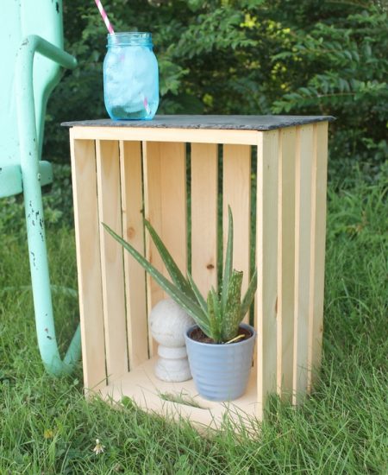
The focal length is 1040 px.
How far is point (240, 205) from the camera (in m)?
1.790
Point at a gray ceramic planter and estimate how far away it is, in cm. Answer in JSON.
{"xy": [221, 366], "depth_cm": 165.3}
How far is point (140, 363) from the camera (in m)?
1.869
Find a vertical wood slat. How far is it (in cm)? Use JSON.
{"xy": [265, 268], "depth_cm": 152.2}
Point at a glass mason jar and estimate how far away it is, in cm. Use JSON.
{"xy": [130, 77], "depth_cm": 162.9}
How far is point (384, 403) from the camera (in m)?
1.585
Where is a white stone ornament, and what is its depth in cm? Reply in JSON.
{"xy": [171, 340], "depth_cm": 175.2}
